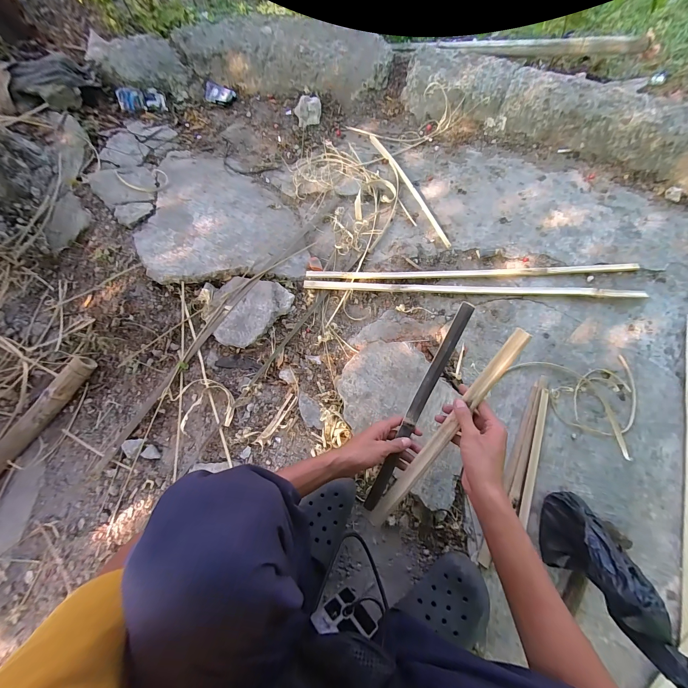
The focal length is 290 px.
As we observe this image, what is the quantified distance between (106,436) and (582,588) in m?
1.10

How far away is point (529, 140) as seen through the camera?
0.97 metres

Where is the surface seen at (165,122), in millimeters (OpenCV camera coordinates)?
(-669, -830, 1090)

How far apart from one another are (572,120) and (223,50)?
1.27 meters

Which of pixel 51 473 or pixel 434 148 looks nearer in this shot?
pixel 51 473

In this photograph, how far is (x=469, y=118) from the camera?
1.01 metres

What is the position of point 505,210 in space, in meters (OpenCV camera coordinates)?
(0.499, -0.412, 0.900)

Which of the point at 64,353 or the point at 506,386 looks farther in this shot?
the point at 64,353

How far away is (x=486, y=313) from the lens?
774 mm

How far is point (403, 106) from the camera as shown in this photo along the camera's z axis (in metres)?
1.06

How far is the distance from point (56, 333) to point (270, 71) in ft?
3.87

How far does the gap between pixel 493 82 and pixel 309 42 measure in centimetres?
68.8

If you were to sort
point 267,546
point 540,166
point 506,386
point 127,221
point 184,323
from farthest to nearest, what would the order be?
point 540,166
point 127,221
point 184,323
point 506,386
point 267,546

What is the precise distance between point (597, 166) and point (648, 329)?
55.8 centimetres

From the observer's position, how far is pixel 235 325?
30.16 inches

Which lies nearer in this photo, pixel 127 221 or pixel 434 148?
pixel 127 221

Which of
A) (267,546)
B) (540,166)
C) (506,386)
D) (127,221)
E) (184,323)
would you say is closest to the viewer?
(267,546)

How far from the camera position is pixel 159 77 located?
3.538 feet

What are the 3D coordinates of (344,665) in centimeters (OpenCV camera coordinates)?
(0.1, 31.4, 28.5)

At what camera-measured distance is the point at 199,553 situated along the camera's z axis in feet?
0.65

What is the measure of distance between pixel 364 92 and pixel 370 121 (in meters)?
0.11

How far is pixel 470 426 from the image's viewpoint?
1.438 ft

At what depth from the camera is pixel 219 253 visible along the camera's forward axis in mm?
835
